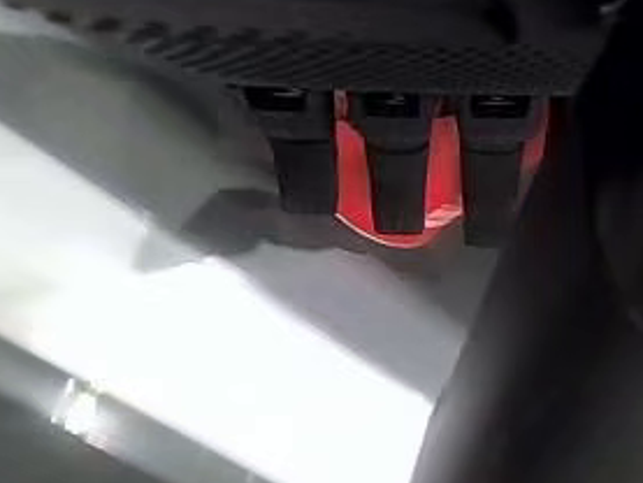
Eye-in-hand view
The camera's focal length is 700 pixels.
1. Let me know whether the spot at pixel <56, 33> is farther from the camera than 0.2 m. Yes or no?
No.
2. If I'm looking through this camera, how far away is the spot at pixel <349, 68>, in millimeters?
76 mm.
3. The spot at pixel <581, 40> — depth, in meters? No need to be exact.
0.06 m.
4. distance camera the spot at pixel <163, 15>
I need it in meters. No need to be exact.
0.06 m.
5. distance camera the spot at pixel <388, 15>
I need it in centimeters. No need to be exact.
6 cm.
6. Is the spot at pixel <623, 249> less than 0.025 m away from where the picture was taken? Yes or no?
No.
